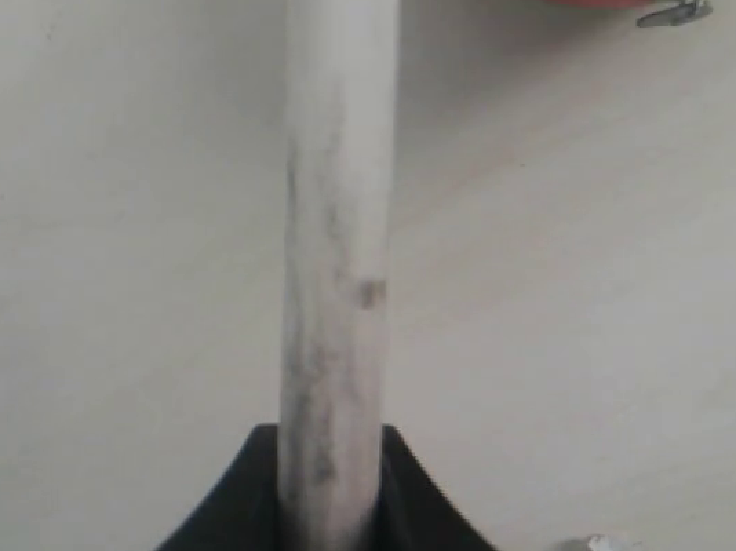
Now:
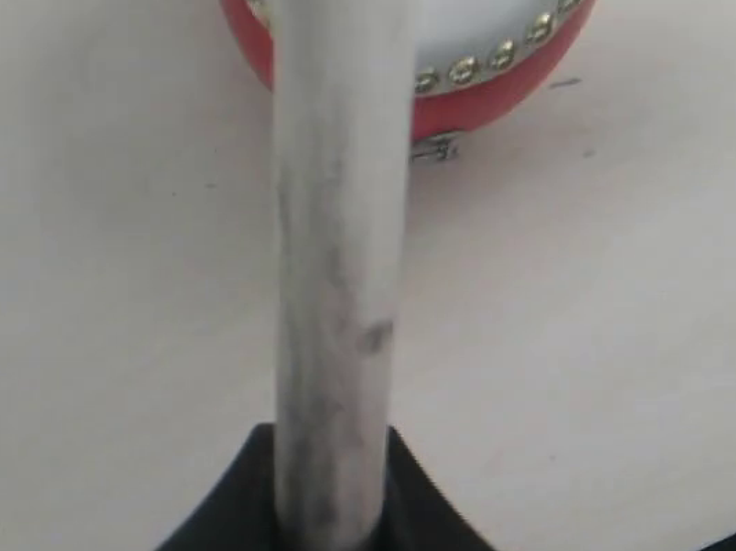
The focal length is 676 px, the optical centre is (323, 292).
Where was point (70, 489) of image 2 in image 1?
[239, 403]
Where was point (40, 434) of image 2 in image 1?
[208, 347]
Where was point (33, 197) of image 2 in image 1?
[191, 97]
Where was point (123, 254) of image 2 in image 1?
[285, 157]
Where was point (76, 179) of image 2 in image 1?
[234, 75]
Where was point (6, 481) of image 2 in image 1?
[177, 392]
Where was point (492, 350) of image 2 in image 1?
[727, 261]
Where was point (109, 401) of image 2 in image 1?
[274, 315]
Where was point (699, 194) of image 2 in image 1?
out of view
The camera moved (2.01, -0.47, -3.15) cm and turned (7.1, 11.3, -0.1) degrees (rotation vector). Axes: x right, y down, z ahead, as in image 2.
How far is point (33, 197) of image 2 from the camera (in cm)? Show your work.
Match in image 1: (191, 97)
Lens distortion: small
With the camera's turn undone = (191, 97) rotated by (-7.1, -11.3, 0.1) degrees = (51, 176)
Parallax in y = 176 - 197 = -21 px
Pixels from centre = 176 - 292 = -116 px
Depth = (focal length · move down - pixels from centre · move ahead) / parallax = (676 · (-0.47) - (-116) · (-3.15)) / (-21) = (-317.72 - 365.4) / (-21) = -683.12 / (-21) = 32.5 cm
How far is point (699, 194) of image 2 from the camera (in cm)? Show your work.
Match in image 1: out of view, so can't triangulate
Estimated depth ≈ 30.6 cm
